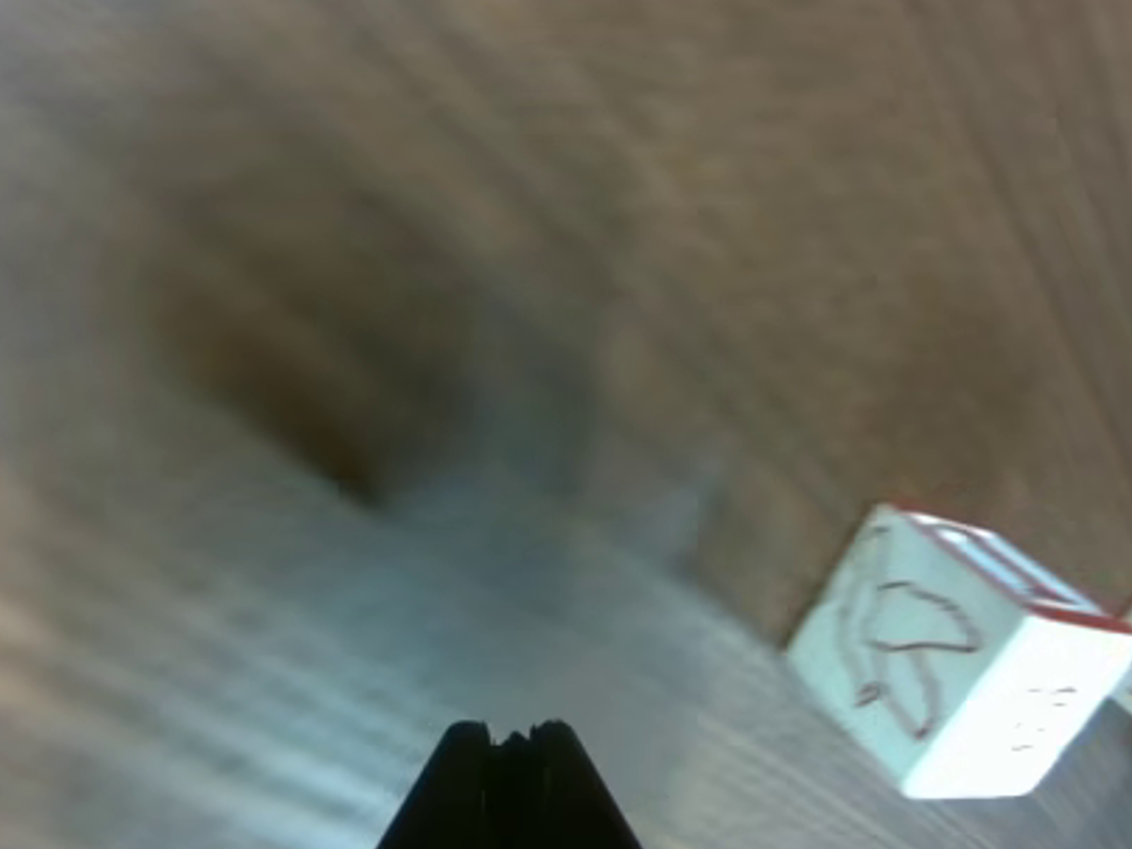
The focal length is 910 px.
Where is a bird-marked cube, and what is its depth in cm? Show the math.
Position in the image: (956, 654)
Opposite edges: (830, 580), (1067, 745)
Size in the image = sqrt((1067 - 830)^2 + (745 - 580)^2) = 289 px
Physical size ≈ 4.1 cm
Depth = focal length * physical size / size in the image = 910 * 4.1 / 289 = 12.9 cm
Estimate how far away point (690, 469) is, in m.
0.119
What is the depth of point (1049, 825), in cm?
22.4
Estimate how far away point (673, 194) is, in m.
0.099
